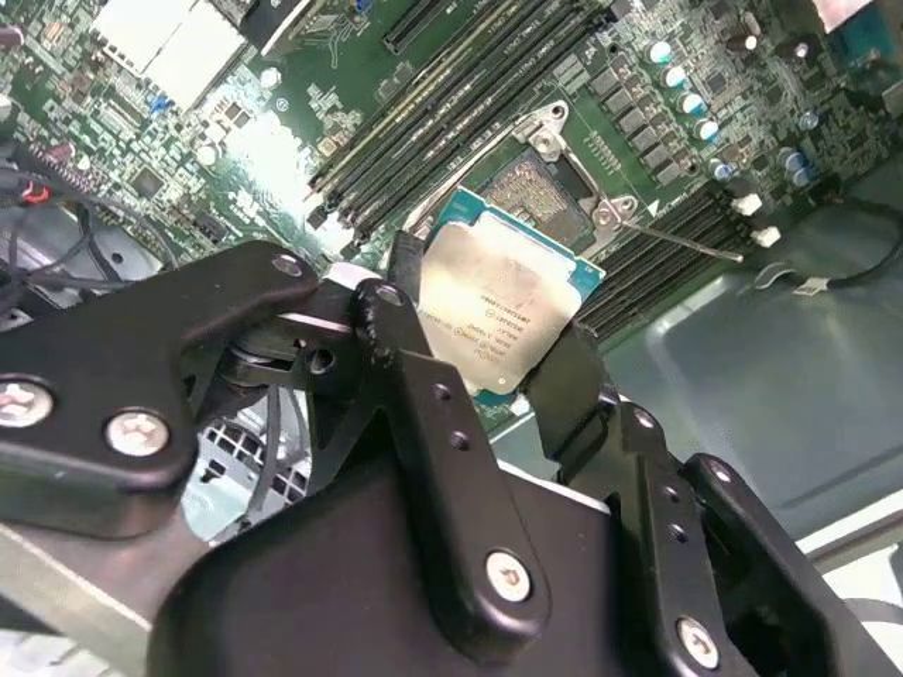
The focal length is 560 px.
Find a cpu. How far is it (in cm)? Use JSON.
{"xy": [501, 319], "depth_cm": 14.6}
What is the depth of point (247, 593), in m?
0.054
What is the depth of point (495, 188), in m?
0.260
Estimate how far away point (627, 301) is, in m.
0.289
